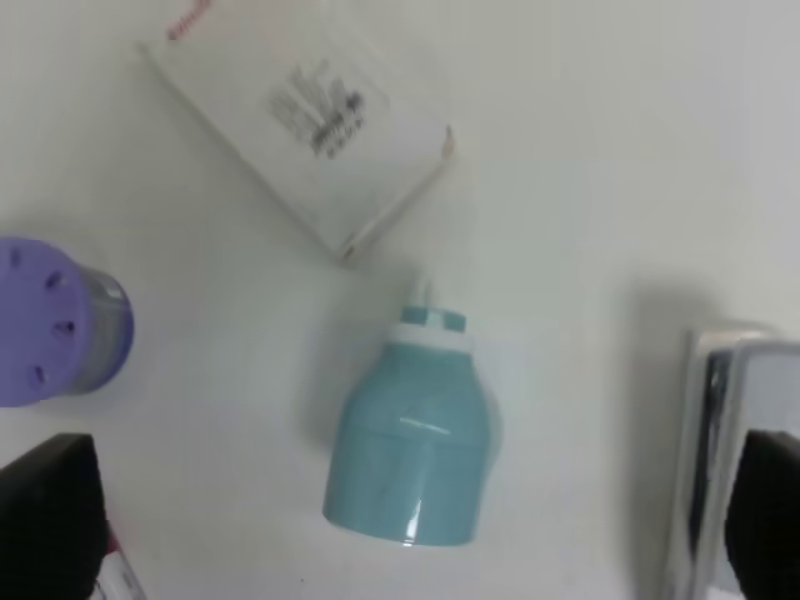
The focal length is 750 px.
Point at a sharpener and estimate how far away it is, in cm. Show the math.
Position in the image: (413, 451)
Endpoints: (394, 540), (440, 309)
Size in pixels = √((440 − 394)² + (540 − 309)²) = 236 px
True size ≈ 8.9 cm
Depth = focal length × true size ÷ size in pixels = 750 × 8.9 ÷ 236 = 28.3 cm
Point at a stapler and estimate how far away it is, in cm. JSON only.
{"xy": [725, 464], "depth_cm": 27.2}
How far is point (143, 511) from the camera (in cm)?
37.4
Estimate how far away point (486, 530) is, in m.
0.353
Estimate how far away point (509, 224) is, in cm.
36.6
